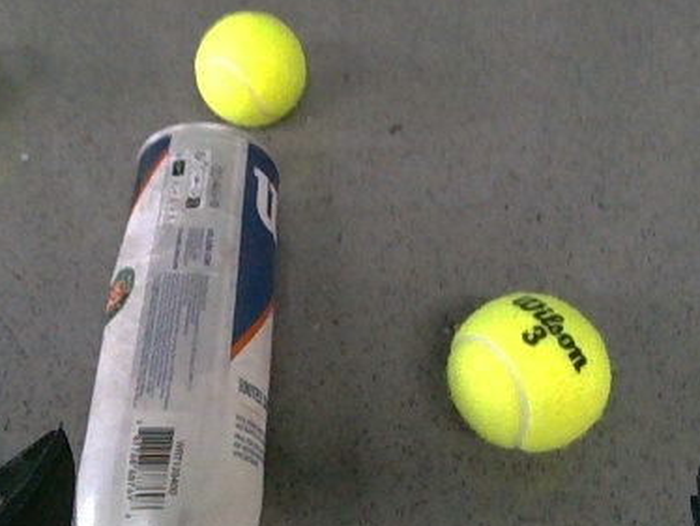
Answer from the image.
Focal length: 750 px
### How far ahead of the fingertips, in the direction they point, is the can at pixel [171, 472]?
124 millimeters

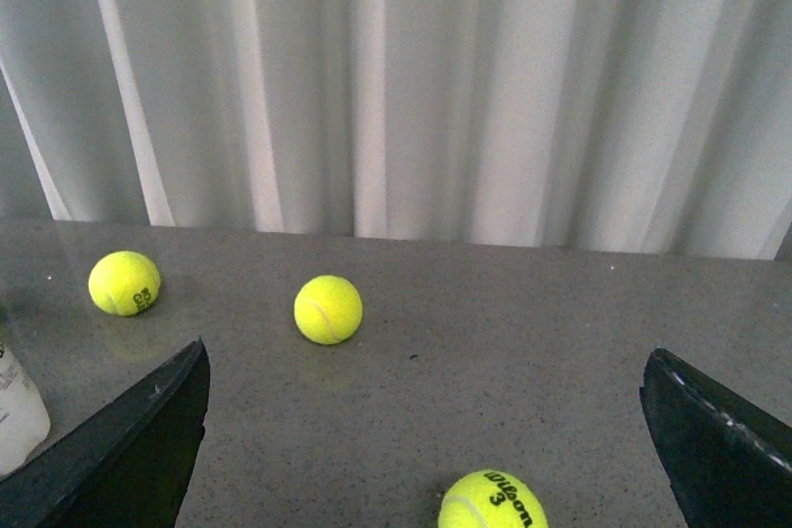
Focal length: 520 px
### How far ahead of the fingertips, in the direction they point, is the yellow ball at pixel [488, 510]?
109 millimeters

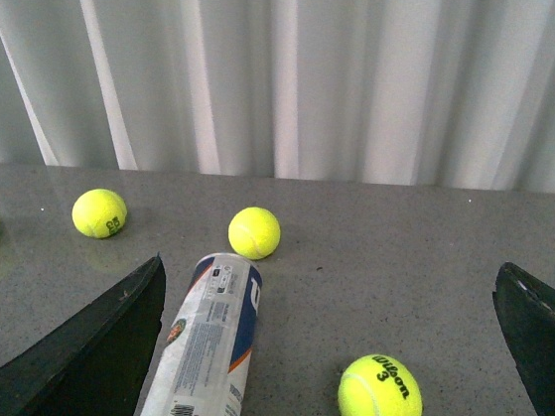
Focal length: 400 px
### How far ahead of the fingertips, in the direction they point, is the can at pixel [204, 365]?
120 millimeters

